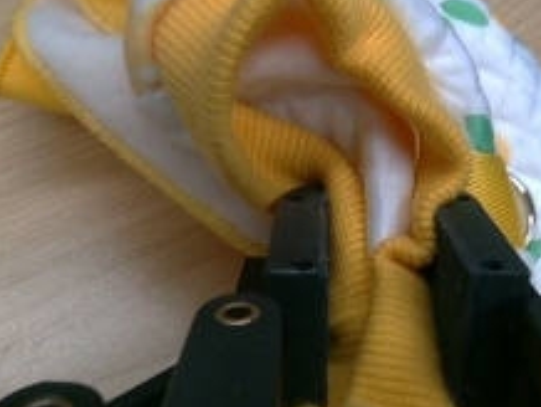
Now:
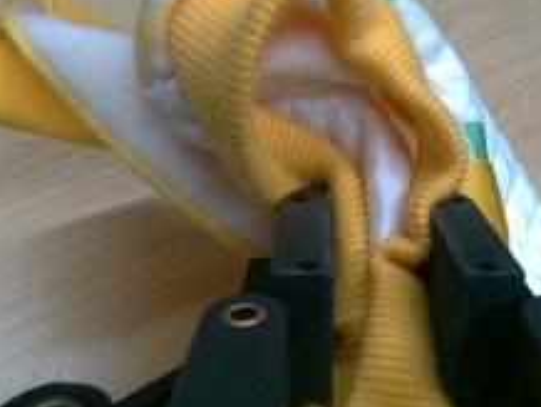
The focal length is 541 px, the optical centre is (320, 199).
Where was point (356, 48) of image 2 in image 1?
moved
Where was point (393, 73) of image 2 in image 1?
moved
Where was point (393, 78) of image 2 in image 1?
moved
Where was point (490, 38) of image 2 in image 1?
out of view
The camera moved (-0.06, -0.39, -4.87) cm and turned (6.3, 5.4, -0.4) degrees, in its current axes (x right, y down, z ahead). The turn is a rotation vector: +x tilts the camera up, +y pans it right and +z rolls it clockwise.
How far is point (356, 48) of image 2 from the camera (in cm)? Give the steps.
Match in image 1: it moved, so can't triangulate
Depth by eye ~ 9.6 cm
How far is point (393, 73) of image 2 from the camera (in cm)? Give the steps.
Match in image 1: it moved, so can't triangulate
Depth by eye ~ 9.6 cm
